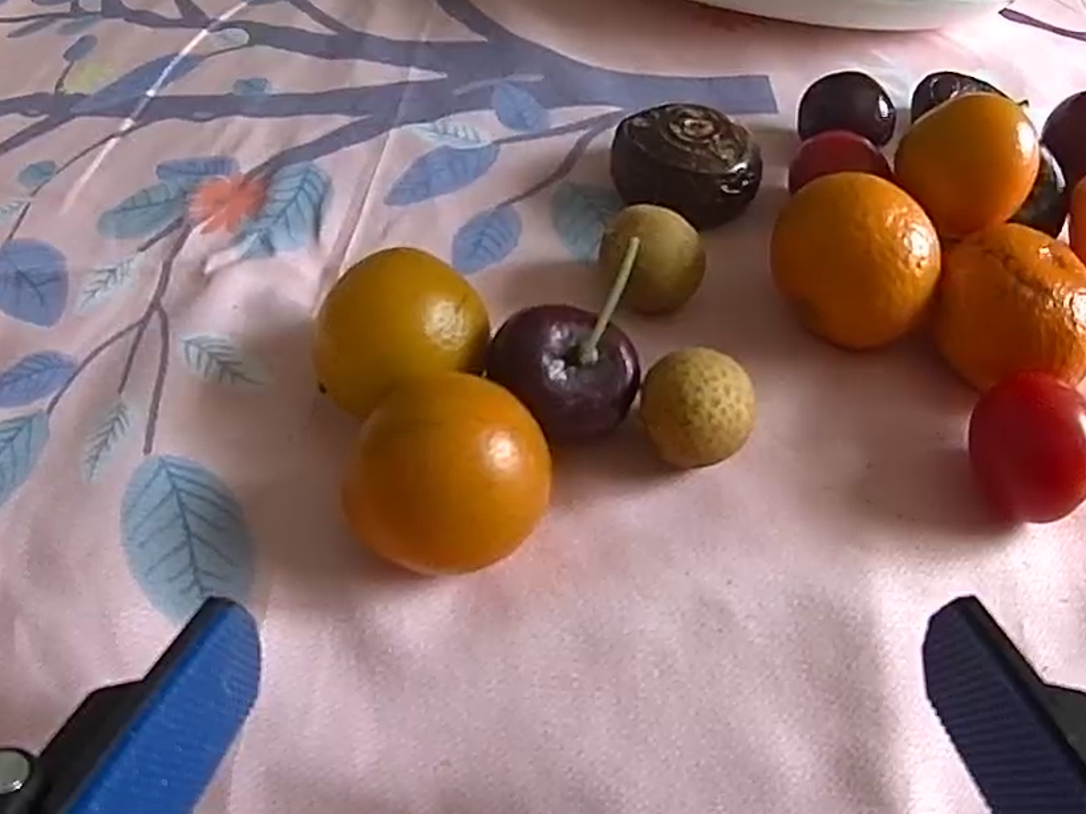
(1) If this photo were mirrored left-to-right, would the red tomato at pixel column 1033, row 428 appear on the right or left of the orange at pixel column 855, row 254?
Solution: Left
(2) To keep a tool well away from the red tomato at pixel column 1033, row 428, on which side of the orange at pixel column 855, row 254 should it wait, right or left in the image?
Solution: Left
